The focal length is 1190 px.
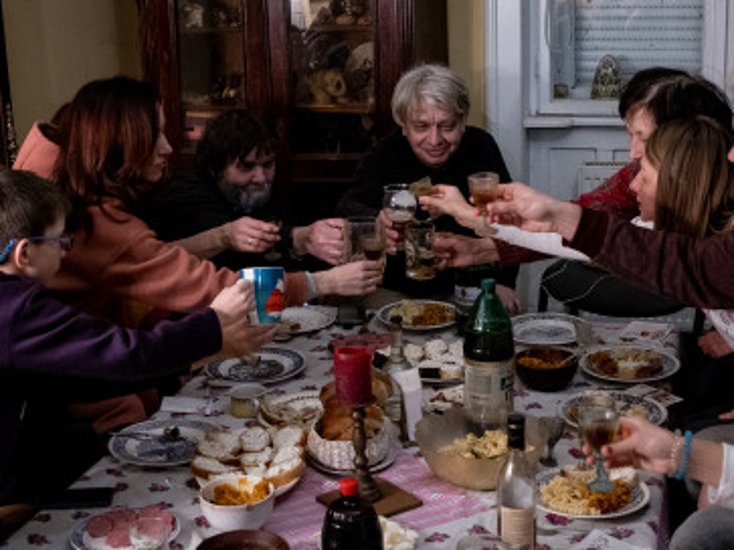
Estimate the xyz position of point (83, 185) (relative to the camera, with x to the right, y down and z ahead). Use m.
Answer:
(-0.74, -0.24, 3.12)

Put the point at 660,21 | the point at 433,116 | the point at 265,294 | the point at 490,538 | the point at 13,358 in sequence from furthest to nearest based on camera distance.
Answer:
the point at 660,21 > the point at 433,116 > the point at 265,294 > the point at 13,358 > the point at 490,538

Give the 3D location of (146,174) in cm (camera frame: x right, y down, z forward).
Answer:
(-59, -27, 320)

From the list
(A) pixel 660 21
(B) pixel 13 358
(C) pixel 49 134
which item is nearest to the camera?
(B) pixel 13 358

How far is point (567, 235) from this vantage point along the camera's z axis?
9.84ft

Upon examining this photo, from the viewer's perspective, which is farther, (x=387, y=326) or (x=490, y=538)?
(x=387, y=326)

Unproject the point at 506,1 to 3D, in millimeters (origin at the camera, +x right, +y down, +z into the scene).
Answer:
(591, -1160, 5032)

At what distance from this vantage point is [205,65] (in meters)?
5.03

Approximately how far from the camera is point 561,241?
10.1 feet

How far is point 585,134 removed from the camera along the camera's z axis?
5.22m

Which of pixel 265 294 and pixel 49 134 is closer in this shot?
pixel 265 294

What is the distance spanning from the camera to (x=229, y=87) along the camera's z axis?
16.5 feet

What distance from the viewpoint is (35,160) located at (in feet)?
10.6

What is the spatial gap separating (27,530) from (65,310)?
0.41 meters

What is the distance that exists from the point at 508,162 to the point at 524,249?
63.4 inches

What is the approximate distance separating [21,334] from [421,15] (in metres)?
2.97

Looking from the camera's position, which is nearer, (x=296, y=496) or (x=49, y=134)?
(x=296, y=496)

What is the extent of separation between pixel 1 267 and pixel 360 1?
2803 mm

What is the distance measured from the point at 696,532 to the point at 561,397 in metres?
0.54

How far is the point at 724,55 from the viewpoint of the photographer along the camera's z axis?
16.5 ft

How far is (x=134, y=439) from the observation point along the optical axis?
98.6 inches

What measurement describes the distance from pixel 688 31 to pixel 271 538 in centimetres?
382

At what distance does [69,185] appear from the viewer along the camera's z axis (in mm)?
3122
